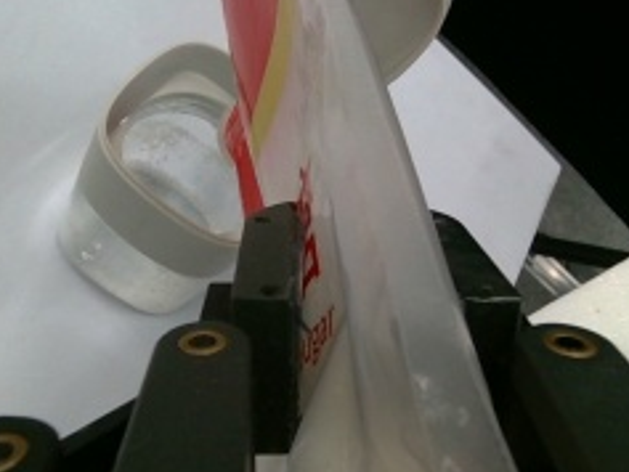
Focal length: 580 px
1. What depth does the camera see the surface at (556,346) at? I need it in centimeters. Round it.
7 cm
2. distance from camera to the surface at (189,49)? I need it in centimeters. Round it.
22 cm
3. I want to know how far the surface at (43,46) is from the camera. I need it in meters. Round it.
0.30 m
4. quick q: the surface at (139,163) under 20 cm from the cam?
No
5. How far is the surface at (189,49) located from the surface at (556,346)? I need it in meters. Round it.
0.18 m
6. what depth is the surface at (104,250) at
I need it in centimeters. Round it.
24 cm
